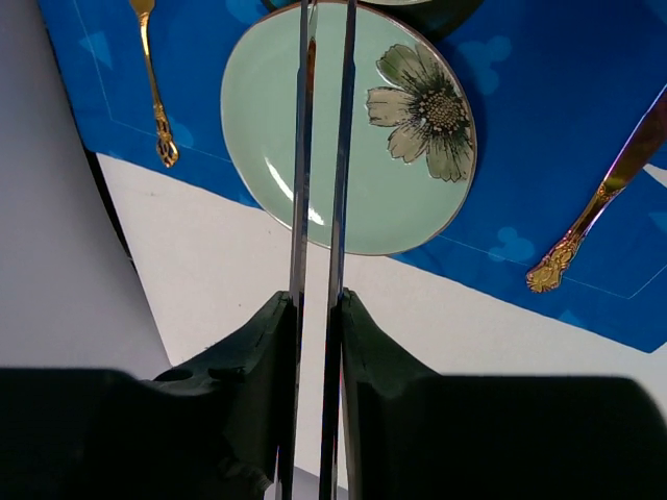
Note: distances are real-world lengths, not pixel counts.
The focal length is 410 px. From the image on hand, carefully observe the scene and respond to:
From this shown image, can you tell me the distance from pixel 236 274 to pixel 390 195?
243 millimetres

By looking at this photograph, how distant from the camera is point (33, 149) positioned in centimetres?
40.9

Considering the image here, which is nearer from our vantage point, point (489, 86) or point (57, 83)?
point (489, 86)

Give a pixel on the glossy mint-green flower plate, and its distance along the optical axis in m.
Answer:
(266,104), 0.315 m

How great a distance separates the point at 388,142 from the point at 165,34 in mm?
195

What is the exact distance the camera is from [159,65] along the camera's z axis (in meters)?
0.336

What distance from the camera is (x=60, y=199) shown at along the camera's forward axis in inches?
18.10

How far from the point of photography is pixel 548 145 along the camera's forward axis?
0.264 m

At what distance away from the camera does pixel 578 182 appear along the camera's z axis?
272 mm

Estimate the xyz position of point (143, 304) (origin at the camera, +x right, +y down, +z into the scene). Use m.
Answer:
(-0.309, 0.079, 0.659)

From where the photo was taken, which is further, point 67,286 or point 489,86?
point 67,286

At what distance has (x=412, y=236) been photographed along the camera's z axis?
0.333m

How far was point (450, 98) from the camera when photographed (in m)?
0.253

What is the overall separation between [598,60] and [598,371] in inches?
11.10

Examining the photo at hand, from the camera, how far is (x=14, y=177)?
0.399 meters

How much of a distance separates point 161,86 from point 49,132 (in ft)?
0.526

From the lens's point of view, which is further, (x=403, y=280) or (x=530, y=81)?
(x=403, y=280)

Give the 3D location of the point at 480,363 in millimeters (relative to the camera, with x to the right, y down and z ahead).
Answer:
(156, 113, 430)
